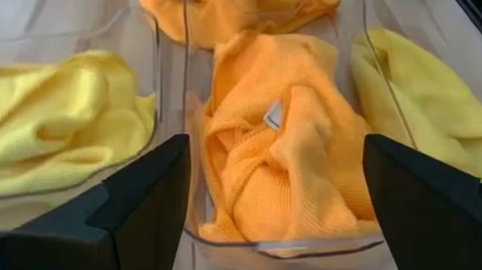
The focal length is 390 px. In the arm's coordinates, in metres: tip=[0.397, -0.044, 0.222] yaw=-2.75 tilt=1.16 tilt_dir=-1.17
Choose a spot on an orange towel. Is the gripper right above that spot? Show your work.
Orange towel: pixel (230, 6)
Going straight down, the gripper lands: below the image
Gap right in the image ≈ -0.029 m
Gap up in the image ≈ 0.305 m
Image right, in the arm's axes = (cos(yaw), sin(yaw)) = (cos(-2.75), sin(-2.75)) = (-0.924, -0.382)
Image up, in the arm's axes = (-sin(yaw), cos(yaw)) = (0.382, -0.924)
Move = gap right · image right + gap up · image up = -0.029 · (-0.924, -0.382) + 0.305 · (0.382, -0.924) = (0.143, -0.271) m
New position = tip + move = (0.397, -0.044) + (0.143, -0.271) = (0.540, -0.315) m
Distance to move = √(0.143² + (-0.271)²) = 0.306 m
Lined up (within 0.02 m)? 0.306 ≥ 0.02, so no
